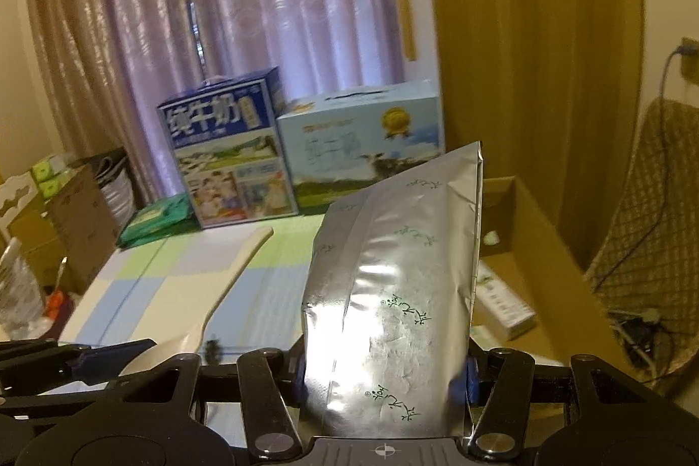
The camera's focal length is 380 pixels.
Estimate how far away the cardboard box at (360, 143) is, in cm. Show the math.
Physical size ≈ 28.1 cm
Opposite edges: (287, 161), (442, 124)
Apparent size = sqrt((442 - 287)^2 + (161 - 124)^2) = 159 px
Depth = focal length * physical size / apparent size = 380 * 28.1 / 159 = 67.2 cm
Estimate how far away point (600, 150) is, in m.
0.814
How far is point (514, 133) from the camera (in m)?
0.781
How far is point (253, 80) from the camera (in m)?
0.568
